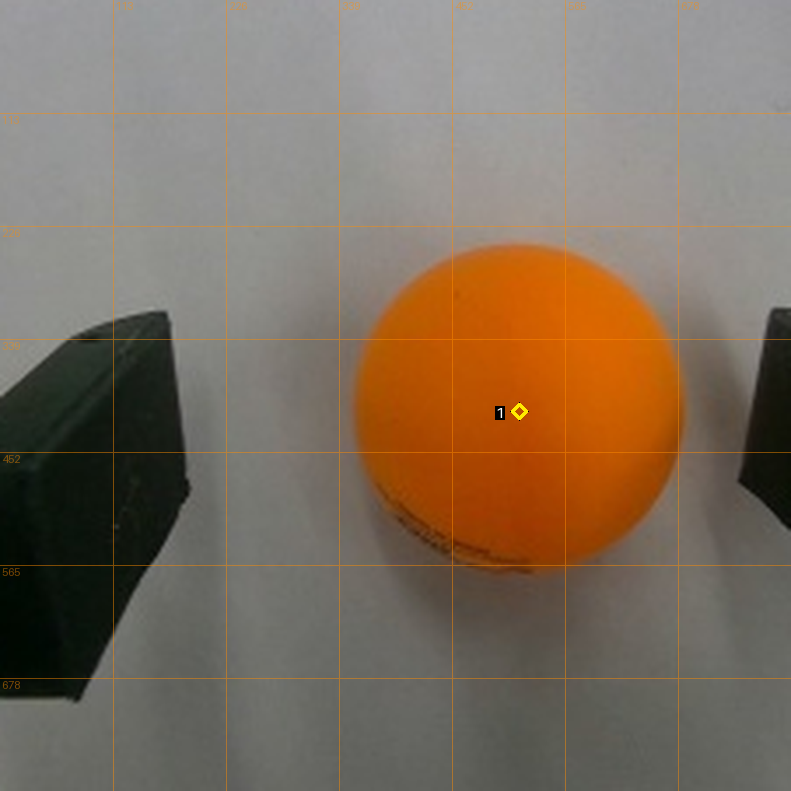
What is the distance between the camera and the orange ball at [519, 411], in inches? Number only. 3
